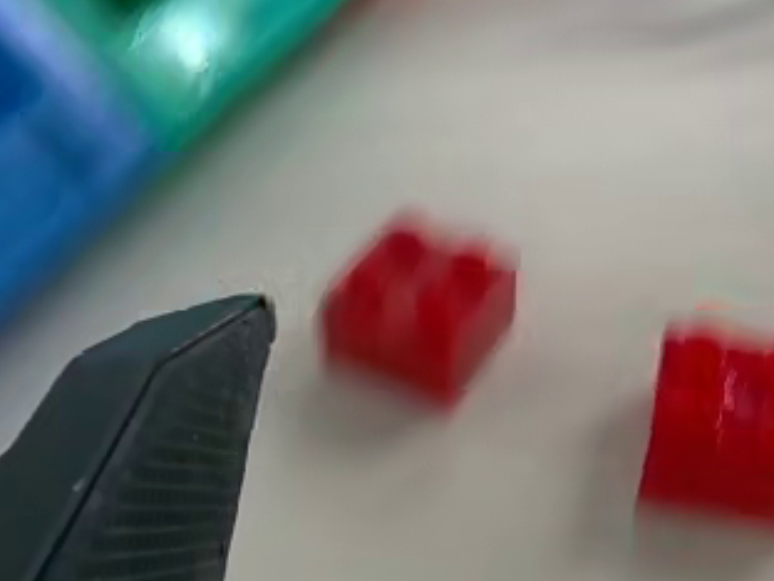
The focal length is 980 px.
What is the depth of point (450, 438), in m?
0.200
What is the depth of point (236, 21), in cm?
24.3
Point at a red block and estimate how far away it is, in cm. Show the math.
Location: (418, 314)
Edge pixels: (341, 277), (499, 337)
Size in pixels = sqrt((499 - 341)^2 + (337 - 277)^2) = 169 px
True size ≈ 3.6 cm
Depth = focal length * true size / size in pixels = 980 * 3.6 / 169 = 20.9 cm
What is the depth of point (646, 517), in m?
0.186
